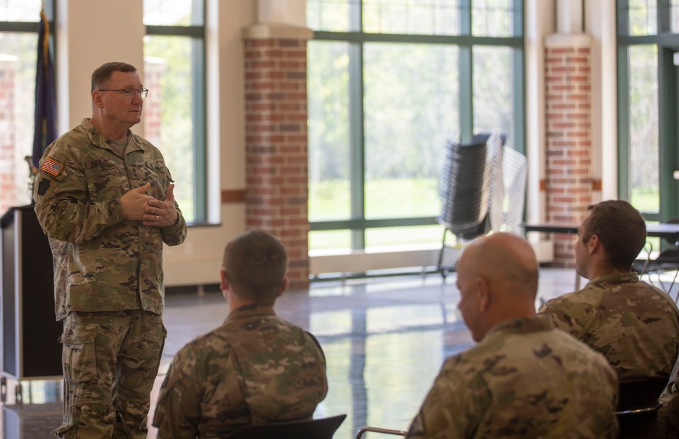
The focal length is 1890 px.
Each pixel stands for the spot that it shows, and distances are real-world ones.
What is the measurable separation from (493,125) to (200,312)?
7469 millimetres

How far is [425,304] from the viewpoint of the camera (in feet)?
55.6

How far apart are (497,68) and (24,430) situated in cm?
1405

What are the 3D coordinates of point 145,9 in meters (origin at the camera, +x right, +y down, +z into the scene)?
(-1.89, -2.06, 18.44)

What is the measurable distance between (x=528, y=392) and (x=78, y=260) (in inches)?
133

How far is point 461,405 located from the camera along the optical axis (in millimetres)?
3690

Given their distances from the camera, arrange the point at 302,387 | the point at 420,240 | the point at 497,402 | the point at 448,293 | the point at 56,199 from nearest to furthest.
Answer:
the point at 497,402 → the point at 302,387 → the point at 56,199 → the point at 448,293 → the point at 420,240

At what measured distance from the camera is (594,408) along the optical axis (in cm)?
389

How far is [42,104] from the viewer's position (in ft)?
49.6

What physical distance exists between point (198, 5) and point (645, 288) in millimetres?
13627

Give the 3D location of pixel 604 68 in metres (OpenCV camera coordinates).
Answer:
(3.10, -1.77, 22.06)

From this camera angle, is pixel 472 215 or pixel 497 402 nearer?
pixel 497 402

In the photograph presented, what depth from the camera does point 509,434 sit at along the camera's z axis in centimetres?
375

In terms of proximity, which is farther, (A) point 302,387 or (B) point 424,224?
(B) point 424,224

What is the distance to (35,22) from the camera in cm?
1725

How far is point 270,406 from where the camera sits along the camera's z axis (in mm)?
4494

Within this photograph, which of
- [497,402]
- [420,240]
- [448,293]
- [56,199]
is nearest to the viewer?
[497,402]

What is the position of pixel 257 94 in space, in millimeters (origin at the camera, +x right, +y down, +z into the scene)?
(-809, -1237, 18720)

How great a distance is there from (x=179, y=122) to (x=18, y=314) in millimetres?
9150

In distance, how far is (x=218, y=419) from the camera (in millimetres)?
4498

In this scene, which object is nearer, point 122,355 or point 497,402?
point 497,402

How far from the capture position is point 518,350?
3.81m

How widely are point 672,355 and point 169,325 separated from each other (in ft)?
31.1
